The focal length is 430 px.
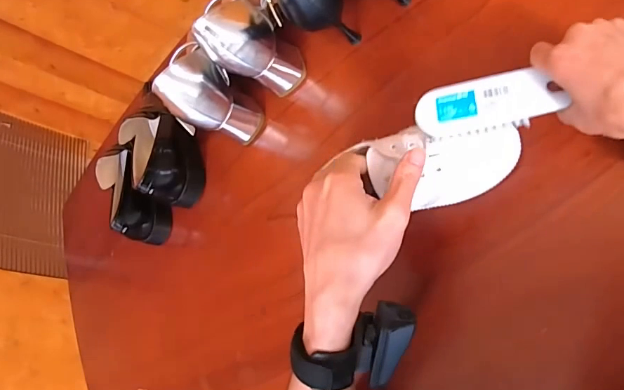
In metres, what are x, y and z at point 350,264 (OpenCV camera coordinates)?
(0.023, 0.043, 0.262)

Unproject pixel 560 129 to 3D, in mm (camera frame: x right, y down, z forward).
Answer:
(192, -49, 292)

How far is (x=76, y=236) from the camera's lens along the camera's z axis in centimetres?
80.1

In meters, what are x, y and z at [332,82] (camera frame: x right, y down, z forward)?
(0.021, -0.123, 0.460)

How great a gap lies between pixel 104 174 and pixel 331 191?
438mm

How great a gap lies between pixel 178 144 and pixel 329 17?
0.856 feet

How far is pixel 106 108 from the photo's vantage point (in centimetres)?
182.5

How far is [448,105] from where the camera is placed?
29.4cm

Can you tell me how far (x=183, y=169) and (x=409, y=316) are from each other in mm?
351

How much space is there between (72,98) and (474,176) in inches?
76.17

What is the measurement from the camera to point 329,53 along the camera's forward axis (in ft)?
1.515

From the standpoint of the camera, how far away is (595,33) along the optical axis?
8.28 inches

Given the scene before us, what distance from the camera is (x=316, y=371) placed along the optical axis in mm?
268

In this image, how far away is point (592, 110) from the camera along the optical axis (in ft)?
0.714

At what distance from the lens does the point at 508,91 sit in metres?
0.273

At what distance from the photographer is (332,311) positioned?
0.866ft
